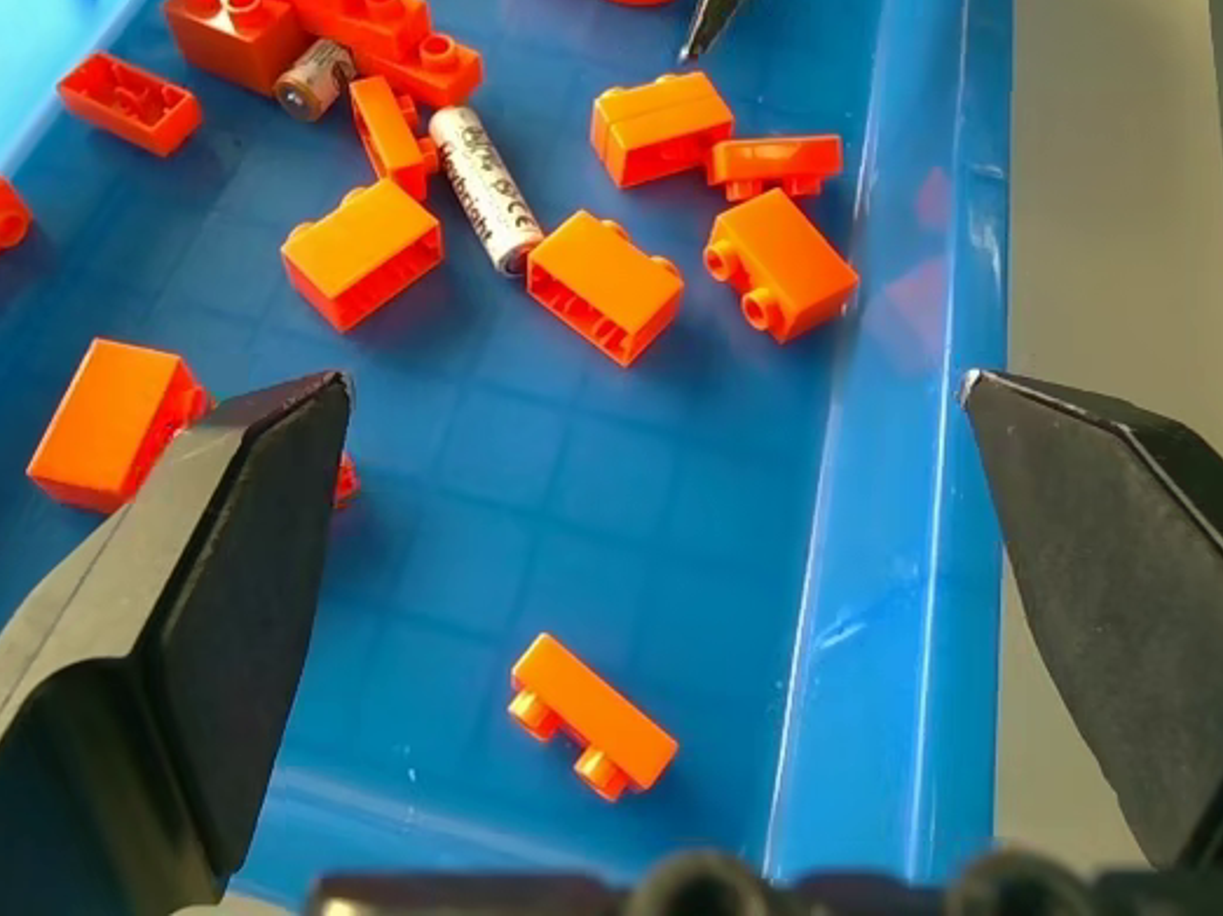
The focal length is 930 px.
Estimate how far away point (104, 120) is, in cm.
21.2
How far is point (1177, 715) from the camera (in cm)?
6.6
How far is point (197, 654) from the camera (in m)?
0.064
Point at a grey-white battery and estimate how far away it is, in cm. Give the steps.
Pixel: (500, 214)
Edges: (461, 201), (510, 175)
Size in the image = sqrt((510 - 461)**2 + (201 - 175)**2) = 55 px
True size ~ 1.2 cm
Depth = focal length * true size / size in the image = 930 * 1.2 / 55 = 20.3 cm
